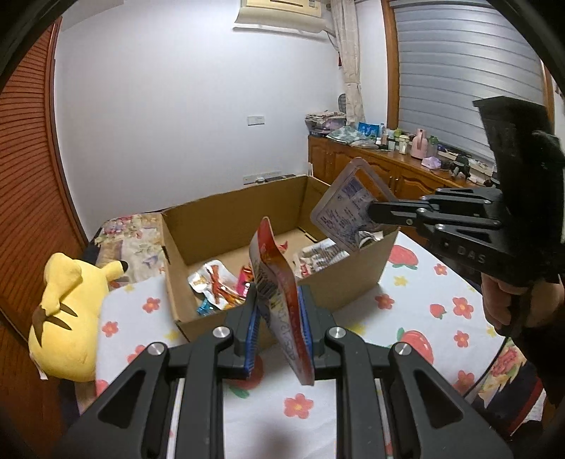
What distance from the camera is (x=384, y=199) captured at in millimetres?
173

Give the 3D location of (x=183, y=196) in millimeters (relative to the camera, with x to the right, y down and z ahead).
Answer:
(-954, -369, 1948)

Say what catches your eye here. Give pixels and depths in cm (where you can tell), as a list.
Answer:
- yellow plush toy (67,318)
- low wooden sideboard (385,173): 143.3 cm

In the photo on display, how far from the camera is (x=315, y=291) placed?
23.4cm

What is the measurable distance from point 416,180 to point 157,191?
2144 millimetres

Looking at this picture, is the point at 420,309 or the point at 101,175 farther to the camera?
the point at 101,175

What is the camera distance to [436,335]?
0.250 m

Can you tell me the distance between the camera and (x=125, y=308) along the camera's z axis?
0.297 metres

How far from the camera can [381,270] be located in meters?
0.320

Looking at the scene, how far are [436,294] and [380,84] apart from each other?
203.8cm

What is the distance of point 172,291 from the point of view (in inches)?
7.45

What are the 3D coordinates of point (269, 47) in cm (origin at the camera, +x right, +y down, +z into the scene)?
(-11.2, -178.9, 150.3)

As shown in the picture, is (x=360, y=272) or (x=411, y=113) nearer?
(x=360, y=272)

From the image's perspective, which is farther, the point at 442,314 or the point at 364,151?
the point at 364,151

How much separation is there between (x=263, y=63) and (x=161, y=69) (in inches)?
37.04

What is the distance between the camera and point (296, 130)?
2.109 metres

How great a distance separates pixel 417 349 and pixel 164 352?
323mm

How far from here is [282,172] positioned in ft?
7.613
